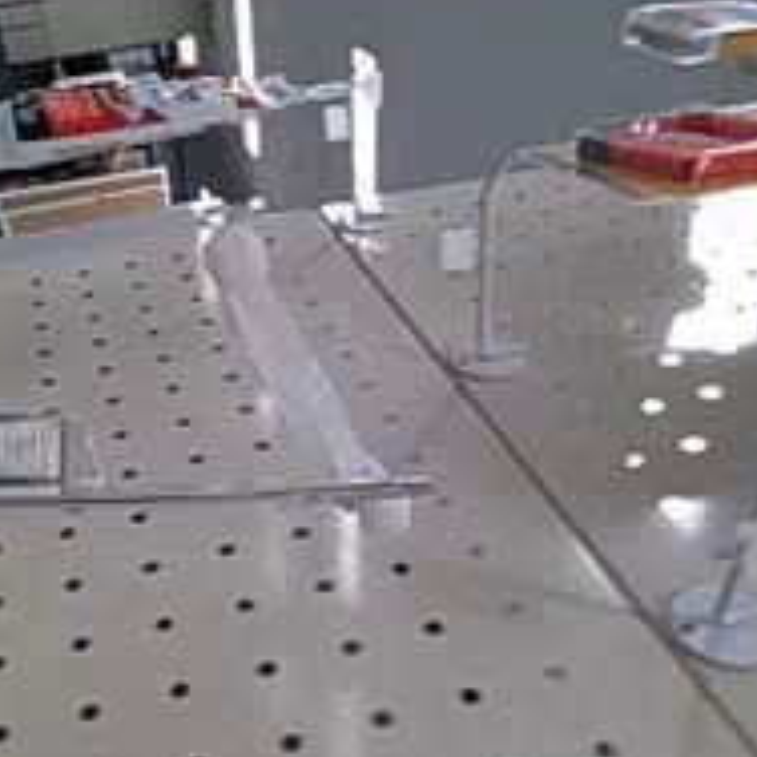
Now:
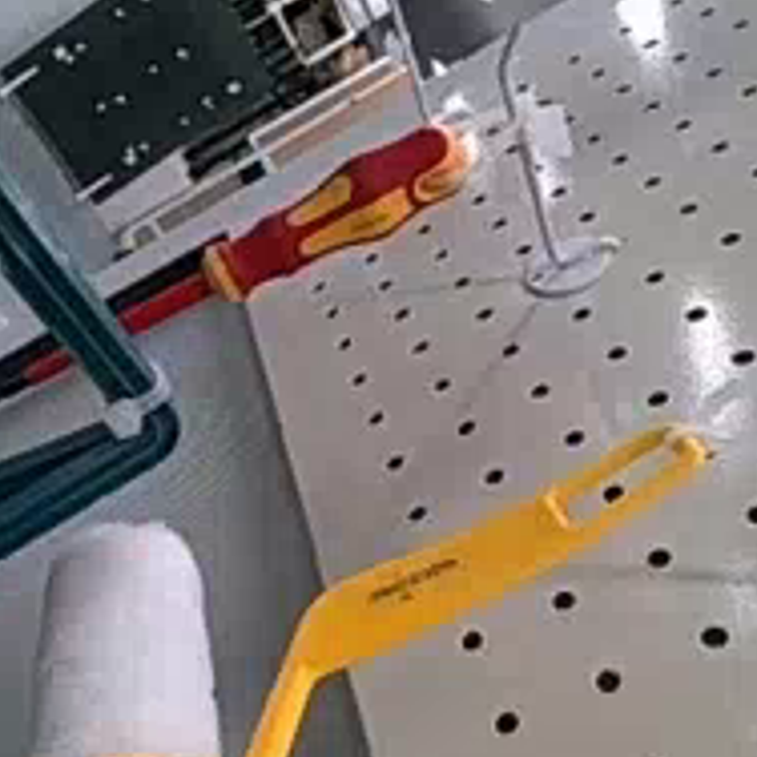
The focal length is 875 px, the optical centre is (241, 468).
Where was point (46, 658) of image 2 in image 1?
out of view
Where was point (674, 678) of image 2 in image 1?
out of view
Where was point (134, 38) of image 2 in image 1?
out of view
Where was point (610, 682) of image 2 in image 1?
out of view
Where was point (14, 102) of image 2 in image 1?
out of view
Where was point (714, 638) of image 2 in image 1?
out of view
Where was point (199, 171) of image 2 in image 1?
out of view
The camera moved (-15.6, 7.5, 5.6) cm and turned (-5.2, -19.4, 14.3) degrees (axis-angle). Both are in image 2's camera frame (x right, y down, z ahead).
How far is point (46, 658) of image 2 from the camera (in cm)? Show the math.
In image 1: out of view, so can't triangulate
Estimated depth ≈ 20.0 cm
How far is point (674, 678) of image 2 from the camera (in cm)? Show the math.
In image 1: out of view, so can't triangulate
Estimated depth ≈ 22.3 cm
